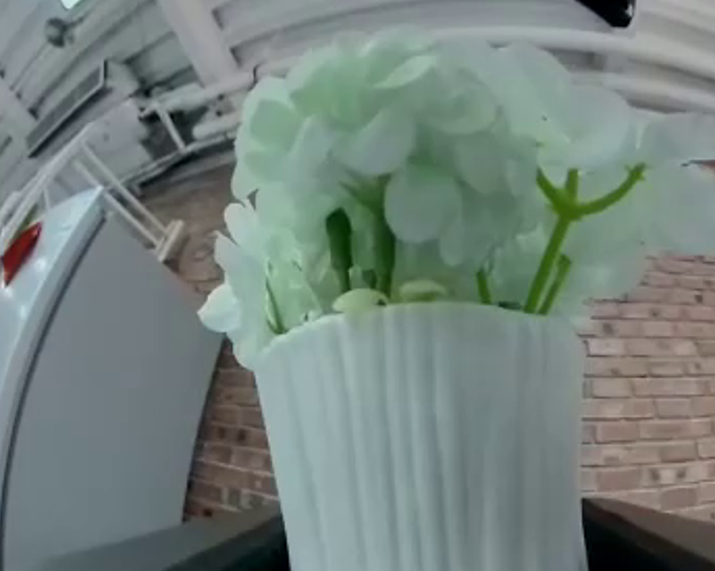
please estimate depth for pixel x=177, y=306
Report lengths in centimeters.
83.0

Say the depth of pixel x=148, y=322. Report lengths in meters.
0.739

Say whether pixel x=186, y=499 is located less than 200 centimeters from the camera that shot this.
Yep

